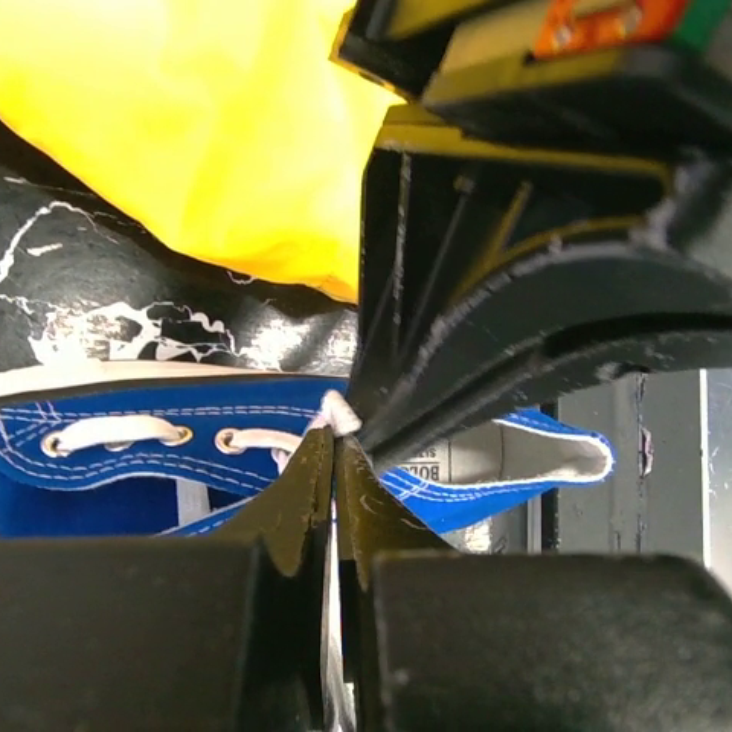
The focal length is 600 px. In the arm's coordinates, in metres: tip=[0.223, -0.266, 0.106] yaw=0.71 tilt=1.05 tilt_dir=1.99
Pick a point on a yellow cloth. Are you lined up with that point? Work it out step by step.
Yellow cloth: pixel (206, 115)
Where the gripper would land if lowered vertically: (288, 446)
Gap right in the image: about -0.022 m
Gap up in the image: about 0.115 m
Image right, in the arm's axes = (cos(yaw), sin(yaw)) = (cos(0.71), sin(0.71)) = (0.758, 0.652)
Image up, in the arm's axes = (-sin(yaw), cos(yaw)) = (-0.652, 0.758)
Move = gap right * image right + gap up * image up = -0.022 * (0.758, 0.652) + 0.115 * (-0.652, 0.758) = (-0.092, 0.073) m
Target = tip + move = (0.223, -0.266) + (-0.092, 0.073) = (0.131, -0.193) m
Distance to move = sqrt((-0.092)^2 + 0.073^2) = 0.117 m
Lined up (within 0.02 m)? 0.117 >= 0.02, so no
